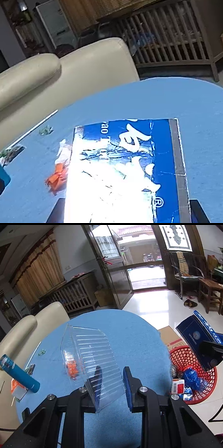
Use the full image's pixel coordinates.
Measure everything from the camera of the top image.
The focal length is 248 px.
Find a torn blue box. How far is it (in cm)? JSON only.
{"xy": [127, 200], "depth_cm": 10.6}
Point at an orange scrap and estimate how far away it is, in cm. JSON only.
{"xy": [57, 178], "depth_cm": 48.4}
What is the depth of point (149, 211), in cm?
10.3
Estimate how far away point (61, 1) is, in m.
4.124
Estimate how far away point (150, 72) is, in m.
2.730
